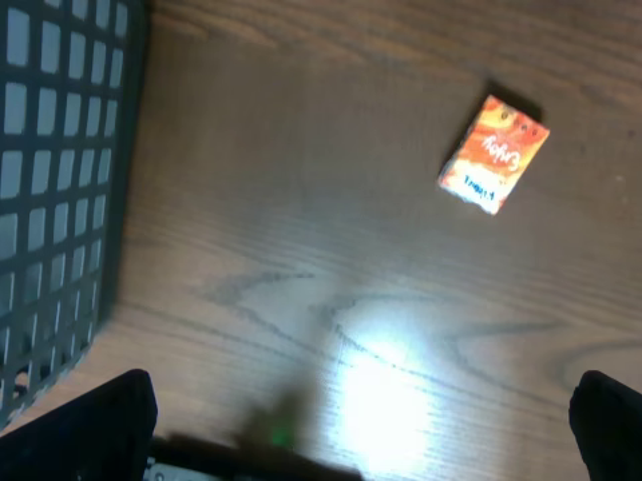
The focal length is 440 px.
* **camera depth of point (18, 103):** 25 centimetres
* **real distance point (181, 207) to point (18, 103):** 16 centimetres
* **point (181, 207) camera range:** 40 centimetres
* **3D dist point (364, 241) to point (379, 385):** 14 centimetres
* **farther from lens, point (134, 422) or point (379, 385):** point (379, 385)
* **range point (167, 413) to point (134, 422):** 39 centimetres
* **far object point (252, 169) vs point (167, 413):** point (167, 413)
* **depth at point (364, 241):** 37 centimetres
